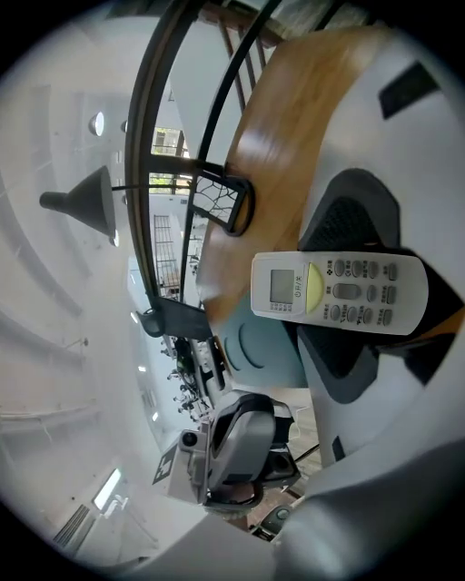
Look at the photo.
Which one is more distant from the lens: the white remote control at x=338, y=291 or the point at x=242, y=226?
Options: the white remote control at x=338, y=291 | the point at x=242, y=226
the point at x=242, y=226
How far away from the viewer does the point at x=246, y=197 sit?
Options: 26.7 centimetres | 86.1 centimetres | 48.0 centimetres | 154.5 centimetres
26.7 centimetres
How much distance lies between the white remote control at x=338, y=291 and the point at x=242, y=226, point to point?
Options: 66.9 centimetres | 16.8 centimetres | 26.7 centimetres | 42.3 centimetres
26.7 centimetres
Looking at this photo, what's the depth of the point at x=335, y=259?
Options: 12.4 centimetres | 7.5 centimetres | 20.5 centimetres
7.5 centimetres
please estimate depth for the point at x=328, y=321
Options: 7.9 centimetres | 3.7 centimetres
7.9 centimetres
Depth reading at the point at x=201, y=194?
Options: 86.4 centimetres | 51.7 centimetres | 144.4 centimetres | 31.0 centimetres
31.0 centimetres
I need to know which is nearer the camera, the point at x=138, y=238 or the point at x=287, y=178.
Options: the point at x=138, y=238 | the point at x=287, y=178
the point at x=287, y=178
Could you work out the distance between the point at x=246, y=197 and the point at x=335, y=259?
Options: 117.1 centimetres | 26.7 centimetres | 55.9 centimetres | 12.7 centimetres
26.7 centimetres
